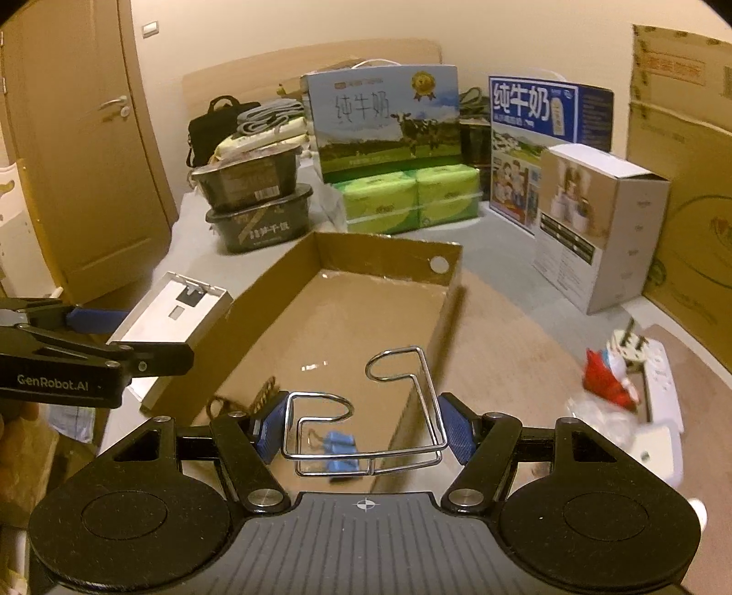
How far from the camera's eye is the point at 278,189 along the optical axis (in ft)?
1.860

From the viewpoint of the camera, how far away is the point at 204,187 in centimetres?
53.3

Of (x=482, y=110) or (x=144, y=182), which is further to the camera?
(x=144, y=182)

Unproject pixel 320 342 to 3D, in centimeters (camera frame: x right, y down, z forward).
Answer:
(-5.1, 2.9, 38.4)

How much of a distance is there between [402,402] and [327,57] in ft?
5.473

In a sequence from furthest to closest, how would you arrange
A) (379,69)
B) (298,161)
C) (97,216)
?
(97,216), (298,161), (379,69)

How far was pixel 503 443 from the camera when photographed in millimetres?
77

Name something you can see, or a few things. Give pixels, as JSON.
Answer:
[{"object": "blue binder clip", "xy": [339, 451]}, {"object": "bent chrome wire holder", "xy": [371, 455]}]

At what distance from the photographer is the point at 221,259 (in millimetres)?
595

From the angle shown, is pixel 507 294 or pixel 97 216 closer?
pixel 507 294

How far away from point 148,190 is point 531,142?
1.707 meters

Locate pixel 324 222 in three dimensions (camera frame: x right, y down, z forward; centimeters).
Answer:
(-8.2, -18.8, 66.6)

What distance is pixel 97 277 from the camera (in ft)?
4.967

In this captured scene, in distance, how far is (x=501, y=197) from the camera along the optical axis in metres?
0.596

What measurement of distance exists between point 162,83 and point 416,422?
1774 millimetres

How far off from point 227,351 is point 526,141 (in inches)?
21.45

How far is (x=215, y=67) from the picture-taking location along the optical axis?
1155 millimetres

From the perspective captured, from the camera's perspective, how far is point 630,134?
1.035ft
